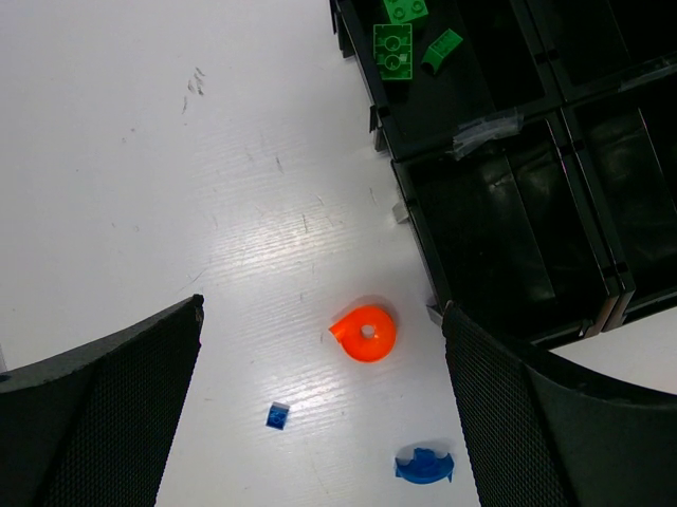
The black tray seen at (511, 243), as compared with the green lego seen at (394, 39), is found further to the right in the image.
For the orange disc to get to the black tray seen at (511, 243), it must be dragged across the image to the right.
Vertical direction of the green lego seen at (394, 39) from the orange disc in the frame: up
